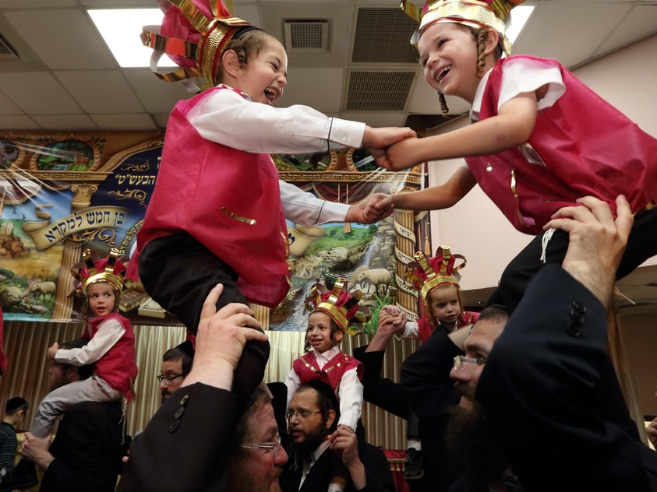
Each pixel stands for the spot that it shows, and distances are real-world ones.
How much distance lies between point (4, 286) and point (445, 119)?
5566 mm

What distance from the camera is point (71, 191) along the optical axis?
20.5 ft

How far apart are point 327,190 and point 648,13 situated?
3.52 meters

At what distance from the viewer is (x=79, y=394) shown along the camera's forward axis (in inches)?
150

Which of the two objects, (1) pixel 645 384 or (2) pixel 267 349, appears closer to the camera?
(2) pixel 267 349

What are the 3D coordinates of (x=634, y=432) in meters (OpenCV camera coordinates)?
(0.69, 0.43, 1.25)

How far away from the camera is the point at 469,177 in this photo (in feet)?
6.06

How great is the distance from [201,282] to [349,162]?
522 cm

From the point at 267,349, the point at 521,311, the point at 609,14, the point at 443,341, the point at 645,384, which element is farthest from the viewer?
the point at 645,384

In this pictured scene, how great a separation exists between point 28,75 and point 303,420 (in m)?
5.13

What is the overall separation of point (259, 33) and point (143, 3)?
3620mm

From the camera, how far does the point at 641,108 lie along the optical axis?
16.6 feet

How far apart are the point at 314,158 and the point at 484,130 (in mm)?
711

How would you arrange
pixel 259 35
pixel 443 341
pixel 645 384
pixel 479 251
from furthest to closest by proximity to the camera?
pixel 645 384 → pixel 479 251 → pixel 443 341 → pixel 259 35

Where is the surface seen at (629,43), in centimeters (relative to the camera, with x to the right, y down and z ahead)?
(291, -197, 535)

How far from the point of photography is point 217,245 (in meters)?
1.44

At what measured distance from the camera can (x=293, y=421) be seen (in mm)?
2864

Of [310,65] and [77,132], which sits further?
[77,132]

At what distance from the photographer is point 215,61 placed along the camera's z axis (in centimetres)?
181

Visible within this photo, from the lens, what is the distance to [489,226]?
19.4 feet

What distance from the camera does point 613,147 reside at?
4.38 ft

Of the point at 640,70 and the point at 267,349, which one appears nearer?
the point at 267,349

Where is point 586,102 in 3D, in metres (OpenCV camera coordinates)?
(0.67, -0.38, 1.43)
